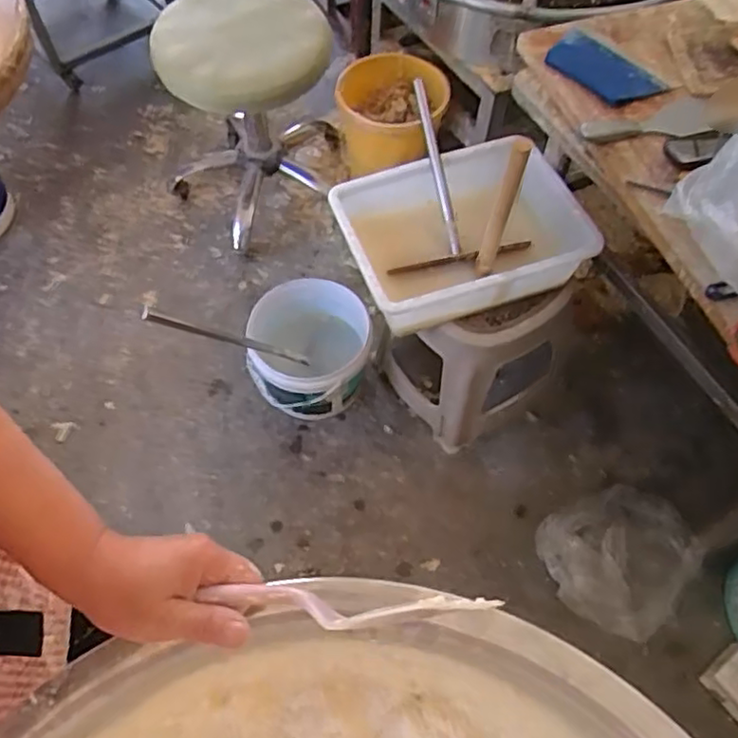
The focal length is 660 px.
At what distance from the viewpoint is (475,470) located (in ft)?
4.022

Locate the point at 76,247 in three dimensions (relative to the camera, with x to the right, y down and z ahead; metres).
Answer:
(-0.688, -0.286, 1.538)

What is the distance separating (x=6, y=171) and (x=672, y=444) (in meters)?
1.701

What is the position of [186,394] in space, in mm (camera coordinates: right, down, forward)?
(-374, 52, 1348)

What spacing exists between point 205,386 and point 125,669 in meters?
0.973

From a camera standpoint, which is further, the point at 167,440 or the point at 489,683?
the point at 167,440

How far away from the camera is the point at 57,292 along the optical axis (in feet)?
4.900

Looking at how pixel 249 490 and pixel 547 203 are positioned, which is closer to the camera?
pixel 547 203

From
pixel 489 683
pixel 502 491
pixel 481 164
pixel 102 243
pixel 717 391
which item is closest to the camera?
pixel 489 683

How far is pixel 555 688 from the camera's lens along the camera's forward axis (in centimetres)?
41.4

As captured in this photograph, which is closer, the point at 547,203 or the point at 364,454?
the point at 547,203

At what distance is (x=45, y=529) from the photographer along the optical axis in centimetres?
37.2

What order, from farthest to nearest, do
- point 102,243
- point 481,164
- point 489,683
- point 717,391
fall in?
point 102,243
point 481,164
point 717,391
point 489,683

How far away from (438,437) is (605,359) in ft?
1.257

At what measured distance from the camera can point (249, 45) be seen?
118.2cm

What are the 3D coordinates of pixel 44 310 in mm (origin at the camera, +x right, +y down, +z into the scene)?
(-722, -129, 1454)

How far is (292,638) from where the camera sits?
1.470 ft

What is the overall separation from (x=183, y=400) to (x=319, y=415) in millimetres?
282

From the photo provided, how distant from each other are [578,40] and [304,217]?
771mm

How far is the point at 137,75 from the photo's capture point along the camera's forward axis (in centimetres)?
179.4

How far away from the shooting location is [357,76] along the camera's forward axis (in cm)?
143.6

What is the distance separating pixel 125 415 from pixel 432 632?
1056mm

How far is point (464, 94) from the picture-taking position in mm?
1365
